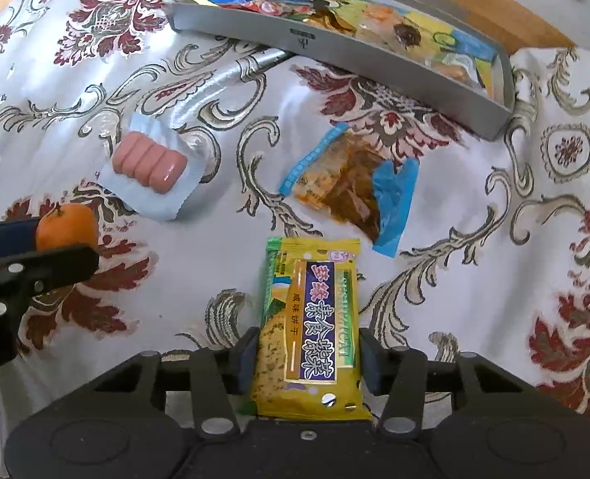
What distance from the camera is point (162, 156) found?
0.202 meters

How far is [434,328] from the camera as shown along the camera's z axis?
16.5cm

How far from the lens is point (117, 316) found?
5.71 inches

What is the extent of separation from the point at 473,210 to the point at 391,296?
0.302 ft

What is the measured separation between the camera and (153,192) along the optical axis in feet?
0.669

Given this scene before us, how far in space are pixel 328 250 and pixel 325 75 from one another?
16.4 centimetres

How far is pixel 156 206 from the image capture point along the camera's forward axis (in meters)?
0.203

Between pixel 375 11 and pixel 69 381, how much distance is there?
0.407m

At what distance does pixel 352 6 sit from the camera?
34.3 cm

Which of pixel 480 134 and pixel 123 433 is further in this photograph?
pixel 480 134

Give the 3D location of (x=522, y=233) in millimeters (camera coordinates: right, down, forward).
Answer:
(177, -8, 196)

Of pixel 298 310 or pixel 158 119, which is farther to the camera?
pixel 158 119

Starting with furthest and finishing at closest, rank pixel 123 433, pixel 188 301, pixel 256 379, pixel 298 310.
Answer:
pixel 188 301
pixel 298 310
pixel 256 379
pixel 123 433

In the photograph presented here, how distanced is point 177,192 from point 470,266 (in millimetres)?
211

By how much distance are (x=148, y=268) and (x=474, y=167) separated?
0.764ft

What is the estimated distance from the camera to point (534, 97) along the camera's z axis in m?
0.217

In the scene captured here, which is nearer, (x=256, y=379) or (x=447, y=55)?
(x=256, y=379)

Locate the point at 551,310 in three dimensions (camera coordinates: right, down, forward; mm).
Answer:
(163, 42, 143)

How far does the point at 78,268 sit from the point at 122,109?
0.605ft

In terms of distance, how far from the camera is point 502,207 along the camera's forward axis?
0.193 meters

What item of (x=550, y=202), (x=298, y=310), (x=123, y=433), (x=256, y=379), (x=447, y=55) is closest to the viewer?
(x=123, y=433)

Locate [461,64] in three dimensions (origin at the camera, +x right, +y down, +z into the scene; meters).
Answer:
(0.137, -0.151, 0.204)

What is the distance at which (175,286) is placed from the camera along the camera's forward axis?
0.560 feet
